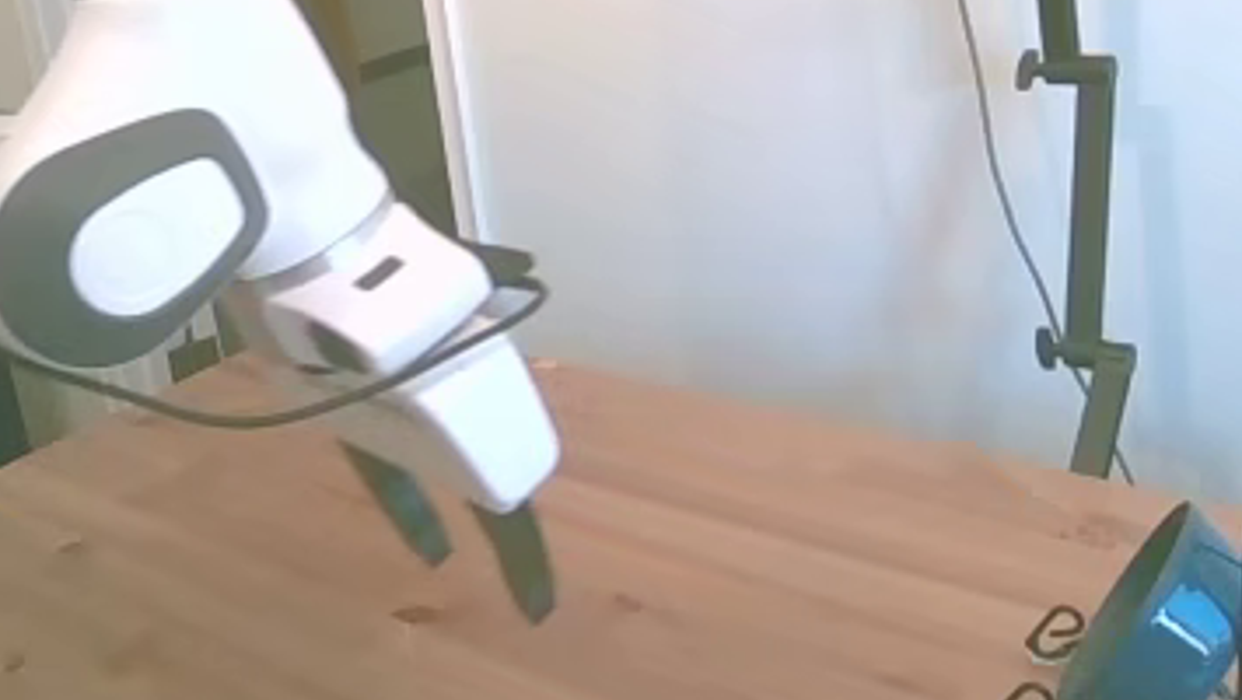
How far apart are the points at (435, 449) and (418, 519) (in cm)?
14.9
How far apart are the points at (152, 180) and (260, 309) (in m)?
0.101
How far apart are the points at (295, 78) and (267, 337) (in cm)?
11.7
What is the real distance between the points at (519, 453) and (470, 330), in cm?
5.7
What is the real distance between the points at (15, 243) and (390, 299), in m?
0.151
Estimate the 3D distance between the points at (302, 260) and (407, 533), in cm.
21.2
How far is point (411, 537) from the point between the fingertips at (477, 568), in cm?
4.3
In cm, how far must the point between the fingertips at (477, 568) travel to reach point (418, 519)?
4.4
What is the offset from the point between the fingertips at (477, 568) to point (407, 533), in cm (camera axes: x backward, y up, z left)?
-1.9, 1.3, 3.8
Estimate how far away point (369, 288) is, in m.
0.581
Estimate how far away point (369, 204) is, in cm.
60.4
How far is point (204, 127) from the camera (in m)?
0.539
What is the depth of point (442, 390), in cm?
57.0
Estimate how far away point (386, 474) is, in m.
0.717
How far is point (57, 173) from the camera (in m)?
0.508
